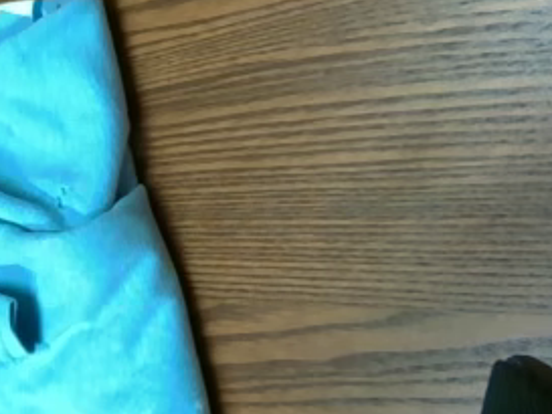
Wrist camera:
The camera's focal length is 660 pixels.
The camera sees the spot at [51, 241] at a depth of 258 mm.
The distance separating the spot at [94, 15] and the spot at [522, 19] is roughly 153 mm.
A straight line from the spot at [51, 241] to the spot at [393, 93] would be 144 mm long.
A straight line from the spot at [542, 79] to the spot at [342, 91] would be 61 mm long.
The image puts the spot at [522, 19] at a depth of 197 mm.
